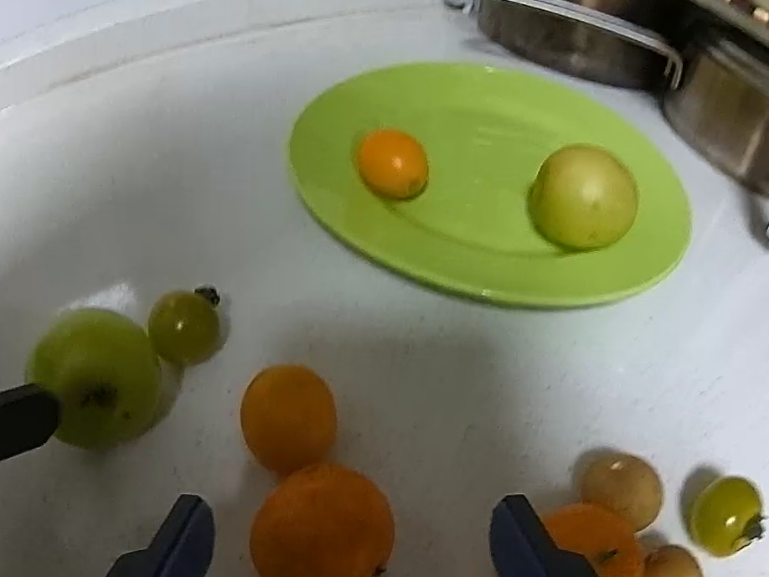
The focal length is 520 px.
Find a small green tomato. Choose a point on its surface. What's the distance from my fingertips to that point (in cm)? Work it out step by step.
Where the fingertips would meet: at (356, 505), depth ≈ 12.9 cm
Small green tomato: at (183, 327), depth ≈ 18.3 cm
Forward = object depth − fingertip depth = 18.3 − 12.9 = 5.4 cm
Right of the fingertips ≈ -6.3 cm
Down from the fingertips ≈ -5.0 cm
Distance = √(forward² + right² + down²) = √(5.4² + (-6.3)² + (-5.0)²) = 9.7 cm
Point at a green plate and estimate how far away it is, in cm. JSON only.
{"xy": [328, 188], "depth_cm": 23.2}
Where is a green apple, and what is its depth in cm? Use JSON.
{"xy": [96, 377], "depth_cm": 14.8}
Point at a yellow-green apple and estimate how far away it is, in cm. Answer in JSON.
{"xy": [584, 198], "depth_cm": 19.6}
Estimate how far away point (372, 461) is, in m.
0.175
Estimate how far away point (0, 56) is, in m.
0.321
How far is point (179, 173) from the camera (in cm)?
27.2
